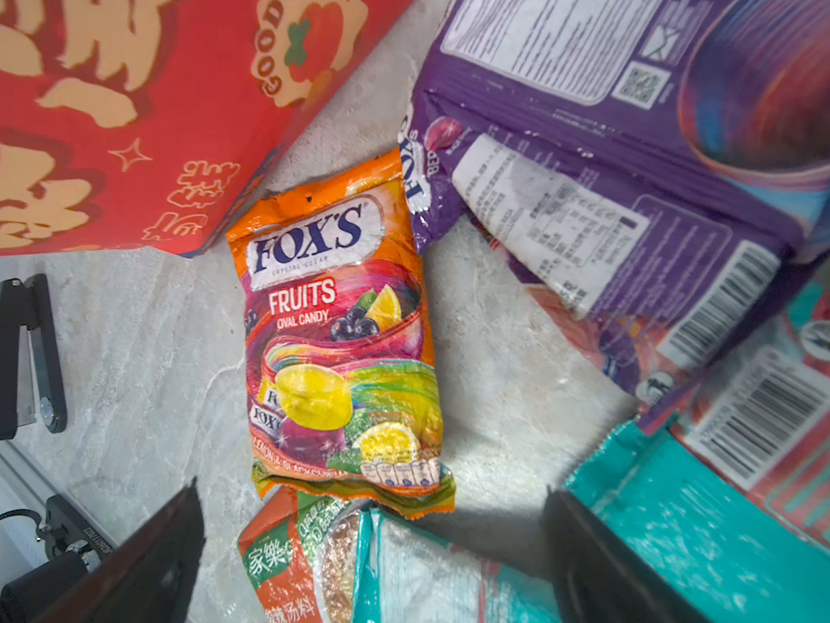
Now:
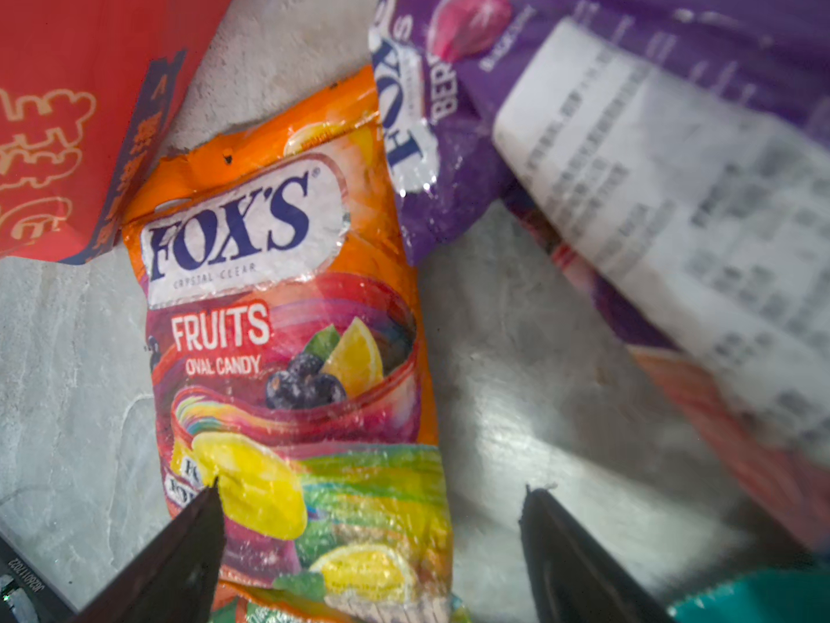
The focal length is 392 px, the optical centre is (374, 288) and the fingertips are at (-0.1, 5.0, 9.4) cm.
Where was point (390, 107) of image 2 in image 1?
[407, 169]
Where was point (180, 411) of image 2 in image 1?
[269, 356]
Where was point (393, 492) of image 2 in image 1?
[406, 388]
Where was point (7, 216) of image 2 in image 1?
[178, 220]
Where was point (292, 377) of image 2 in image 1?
[347, 321]
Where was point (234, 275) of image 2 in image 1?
[314, 264]
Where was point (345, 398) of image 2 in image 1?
[378, 332]
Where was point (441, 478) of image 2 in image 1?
[435, 386]
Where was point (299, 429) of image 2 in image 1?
[350, 352]
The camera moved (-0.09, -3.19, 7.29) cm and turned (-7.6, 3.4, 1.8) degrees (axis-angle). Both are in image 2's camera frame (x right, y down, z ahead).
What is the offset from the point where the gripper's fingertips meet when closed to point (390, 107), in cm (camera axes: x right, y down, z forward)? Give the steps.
Match in image 1: (407, 169)
Lens distortion: small
Corrected for the turn = (407, 169) rotated by (7.6, -3.4, -1.8) degrees = (380, 109)
Disparity in x = 380 - 390 = -10 px
Pixels from centre = 380 - 374 = 6 px
Depth = (focal length * move right - pixels from centre * move ahead) / disparity = (392 * (-0.09) - 6 * 7.29) / (-10) = (-35.28 - 43.74) / (-10) = -79.02 / (-10) = 7.9 cm
Right of the camera ≈ 0.3 cm
Down from the camera ≈ -3.4 cm
From the fingertips = (right, down, depth) - fingertips = (0.3, -3.4, 7.9) - (-0.1, 5.0, 9.4) = (0.4, -8.4, -1.5) cm
Is that point where the fingertips would close? no
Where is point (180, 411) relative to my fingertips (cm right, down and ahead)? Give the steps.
Match in image 1: (269, 356)
Lens distortion: small
Corrected for the turn = (269, 356) rotated by (7.6, -3.4, -1.8) degrees = (247, 308)
Disparity in y = 308 - 411 = -103 px
Pixels from centre = 308 - 288 = 20 px
Depth = (focal length * move down - pixels from centre * move ahead) / disparity = (392 * (-3.19) - 20 * 7.29) / (-103) = (-1250.48 - 145.8) / (-103) = -1396.28 / (-103) = 13.6 cm
Right of the camera ≈ -6.7 cm
Down from the camera ≈ 4.0 cm
From the fingertips = (right, down, depth) - fingertips = (-6.7, 4.0, 13.6) - (-0.1, 5.0, 9.4) = (-6.6, -1.0, 4.2) cm
Is that point where the fingertips would close? no
